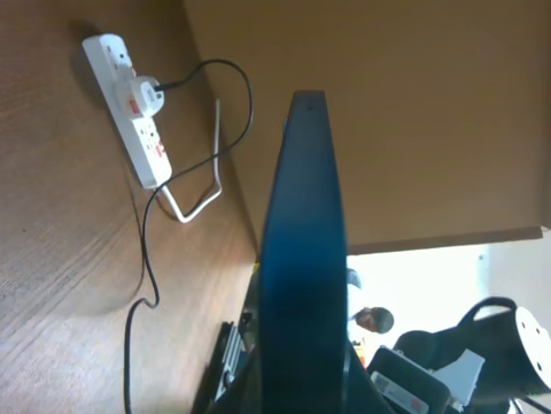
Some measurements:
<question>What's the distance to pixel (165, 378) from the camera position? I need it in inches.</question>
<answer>Approximately 22 in.</answer>
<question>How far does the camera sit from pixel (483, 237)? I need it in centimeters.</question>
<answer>Approximately 96 cm.</answer>
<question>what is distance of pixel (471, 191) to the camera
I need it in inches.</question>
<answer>Approximately 36 in.</answer>
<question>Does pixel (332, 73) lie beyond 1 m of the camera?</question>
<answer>No.</answer>
